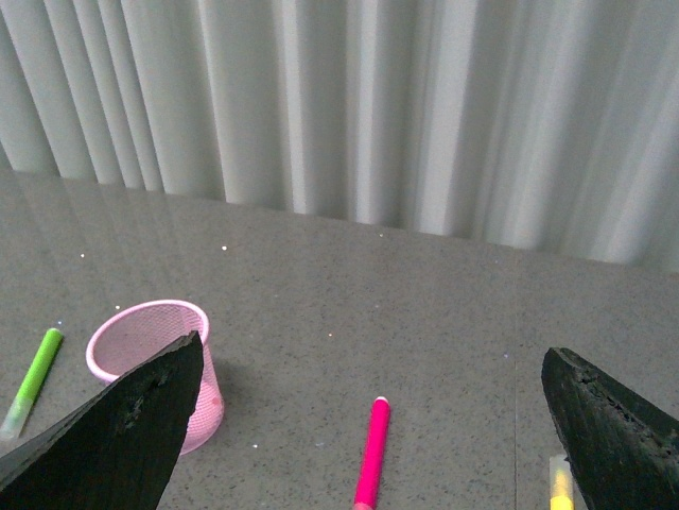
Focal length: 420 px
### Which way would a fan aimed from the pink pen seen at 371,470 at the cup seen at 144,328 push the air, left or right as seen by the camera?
left

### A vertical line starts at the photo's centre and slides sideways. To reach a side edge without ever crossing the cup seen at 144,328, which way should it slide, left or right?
right

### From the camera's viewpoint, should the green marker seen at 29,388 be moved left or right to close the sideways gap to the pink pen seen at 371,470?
right

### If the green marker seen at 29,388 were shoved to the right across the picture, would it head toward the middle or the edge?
the middle

